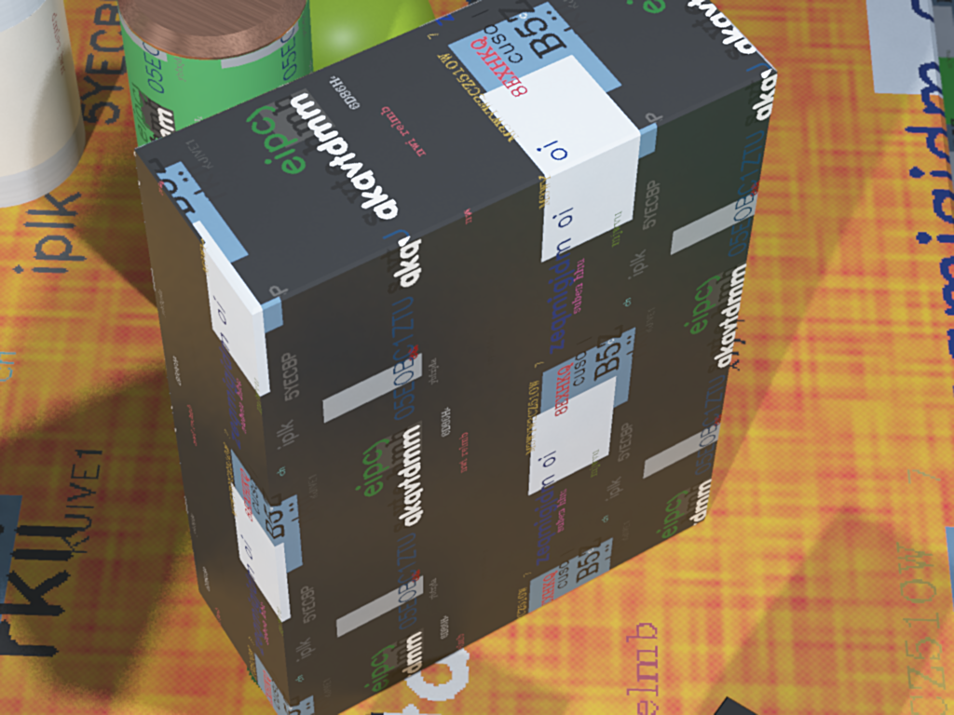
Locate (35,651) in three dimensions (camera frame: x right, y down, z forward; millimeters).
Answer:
(-126, 84, 695)

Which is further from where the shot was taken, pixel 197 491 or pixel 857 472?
pixel 857 472

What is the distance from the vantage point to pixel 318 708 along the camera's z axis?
0.674 meters

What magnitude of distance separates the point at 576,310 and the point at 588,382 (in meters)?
0.034

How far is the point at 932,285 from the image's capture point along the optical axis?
30.75 inches

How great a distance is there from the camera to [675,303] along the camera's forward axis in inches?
24.52

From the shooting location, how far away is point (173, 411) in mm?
634

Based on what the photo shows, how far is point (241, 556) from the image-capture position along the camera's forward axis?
63.7 centimetres

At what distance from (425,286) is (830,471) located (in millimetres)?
224

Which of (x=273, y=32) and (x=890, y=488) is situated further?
(x=890, y=488)

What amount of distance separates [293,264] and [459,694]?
197 millimetres

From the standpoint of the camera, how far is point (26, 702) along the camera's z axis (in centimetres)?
68.5

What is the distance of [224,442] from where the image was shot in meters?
0.599

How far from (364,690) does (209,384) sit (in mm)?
132

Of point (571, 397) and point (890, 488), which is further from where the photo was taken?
point (890, 488)

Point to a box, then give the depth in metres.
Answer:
(452,325), 0.572 metres

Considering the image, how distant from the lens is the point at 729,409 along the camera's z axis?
750mm

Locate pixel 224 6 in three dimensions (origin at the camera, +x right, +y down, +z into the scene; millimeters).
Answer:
(-69, -96, 664)
